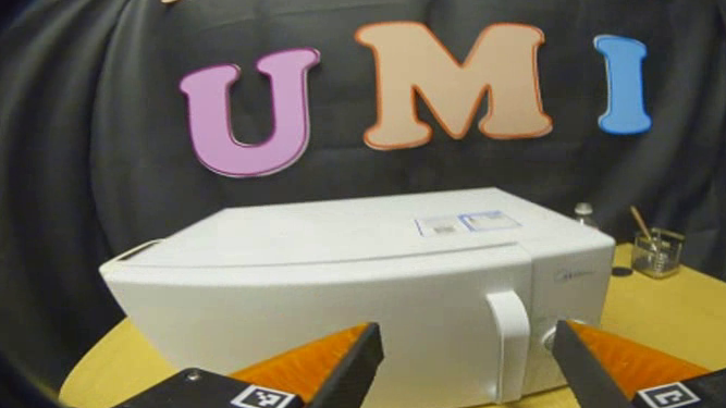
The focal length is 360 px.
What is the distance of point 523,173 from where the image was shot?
1.937 feet

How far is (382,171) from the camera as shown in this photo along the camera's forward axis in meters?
0.617

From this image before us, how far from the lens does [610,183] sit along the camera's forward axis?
555 mm

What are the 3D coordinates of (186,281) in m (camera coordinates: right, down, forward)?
(-0.141, 0.065, 0.240)

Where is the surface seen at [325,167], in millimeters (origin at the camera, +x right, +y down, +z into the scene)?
(-69, -75, 627)

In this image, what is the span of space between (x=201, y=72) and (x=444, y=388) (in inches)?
28.03

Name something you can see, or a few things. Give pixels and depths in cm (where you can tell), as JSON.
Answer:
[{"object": "white microwave", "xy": [353, 292], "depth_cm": 22.8}, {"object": "glass jar", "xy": [657, 251]}]

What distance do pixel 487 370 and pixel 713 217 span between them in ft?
2.300

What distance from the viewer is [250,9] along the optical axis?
560 mm

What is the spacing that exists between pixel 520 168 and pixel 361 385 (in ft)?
1.892

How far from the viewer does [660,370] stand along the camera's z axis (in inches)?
2.62

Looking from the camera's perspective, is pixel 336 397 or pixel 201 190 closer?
pixel 336 397

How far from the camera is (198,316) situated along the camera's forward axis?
24.5 cm

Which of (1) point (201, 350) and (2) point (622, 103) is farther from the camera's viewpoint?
(2) point (622, 103)

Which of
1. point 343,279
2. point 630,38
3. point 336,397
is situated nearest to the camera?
point 336,397

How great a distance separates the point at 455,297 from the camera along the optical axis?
225 millimetres

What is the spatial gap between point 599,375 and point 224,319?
24.8 cm

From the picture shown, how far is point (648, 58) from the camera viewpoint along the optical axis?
472mm
